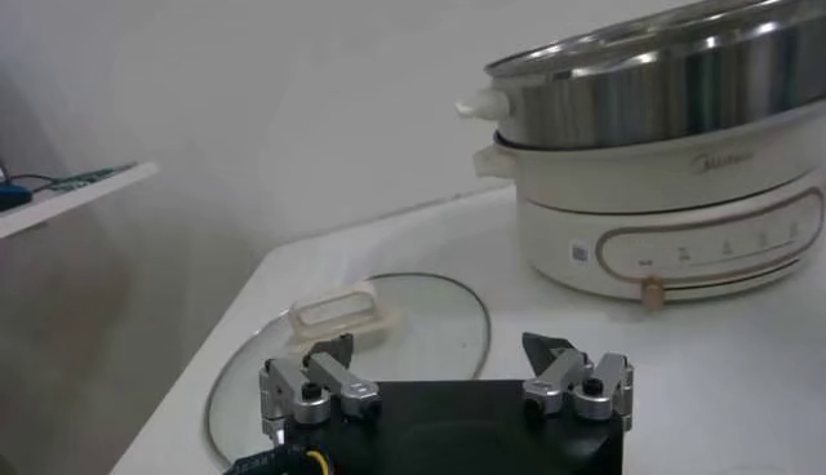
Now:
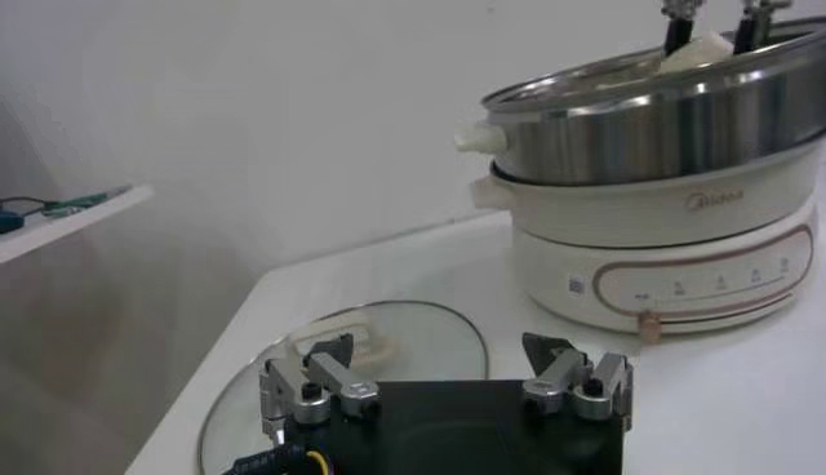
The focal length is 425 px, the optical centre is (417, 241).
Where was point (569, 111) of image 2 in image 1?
[574, 72]
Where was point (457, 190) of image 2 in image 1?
[462, 164]
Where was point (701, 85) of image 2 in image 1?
[711, 40]
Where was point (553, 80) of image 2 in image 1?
[559, 47]
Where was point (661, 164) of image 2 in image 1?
[667, 124]
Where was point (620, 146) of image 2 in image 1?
[624, 107]
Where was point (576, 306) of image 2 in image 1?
[579, 274]
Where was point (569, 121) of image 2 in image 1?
[573, 83]
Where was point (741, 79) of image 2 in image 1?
[753, 31]
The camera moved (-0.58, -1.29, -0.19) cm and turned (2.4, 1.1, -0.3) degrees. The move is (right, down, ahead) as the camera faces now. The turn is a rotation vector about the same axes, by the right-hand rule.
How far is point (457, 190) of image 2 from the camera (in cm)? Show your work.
Match in image 1: (462, 164)
Lens distortion: small
Without the rotation = (462, 164) rotated by (-2.4, -1.1, 0.3) degrees = (454, 183)
Disparity in y = 183 − 190 = -7 px, too small to triangulate
Estimated depth ≈ 75.3 cm
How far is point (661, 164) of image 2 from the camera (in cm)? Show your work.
Match in image 1: (667, 124)
Lens distortion: small
Without the rotation = (667, 124) rotated by (-2.4, -1.1, 0.3) degrees = (654, 145)
Disparity in y = 145 − 164 = -19 px
Pixels from centre = 145 − 241 = -96 px
Depth = (focal length × move down − pixels from centre × move ahead) ÷ disparity = (425 × (-1.29) − (-96) × (-0.19)) ÷ (-19) = (-548.25 − 18.24) ÷ (-19) = -566.49 ÷ (-19) = 29.8 cm
